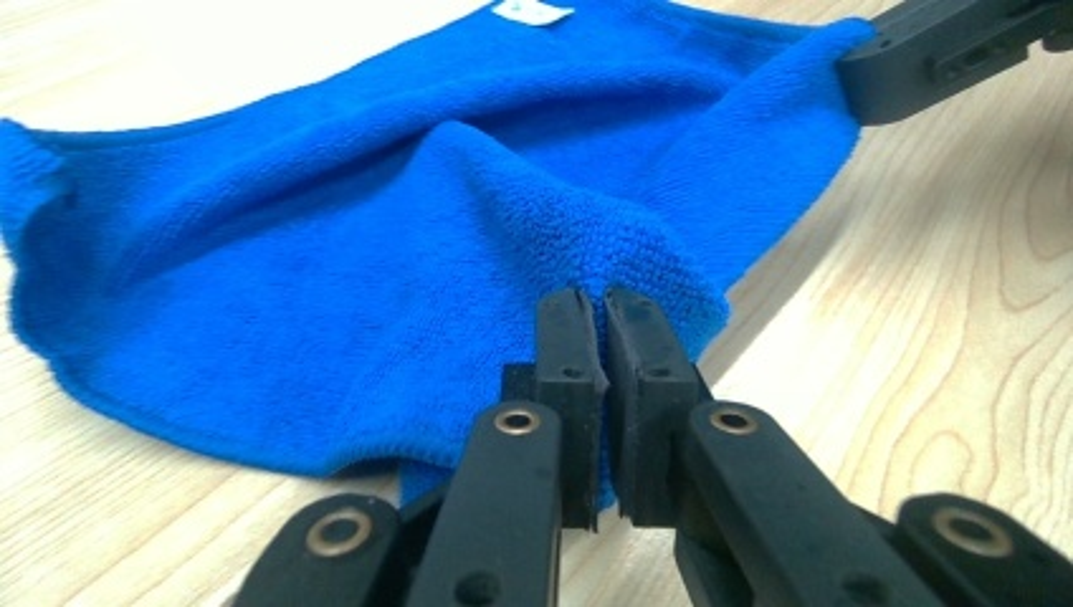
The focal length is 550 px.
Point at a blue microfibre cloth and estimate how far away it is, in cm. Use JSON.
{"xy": [292, 256], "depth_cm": 17.3}
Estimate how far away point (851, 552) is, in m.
0.048
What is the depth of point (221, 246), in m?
0.173
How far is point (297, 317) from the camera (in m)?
0.160
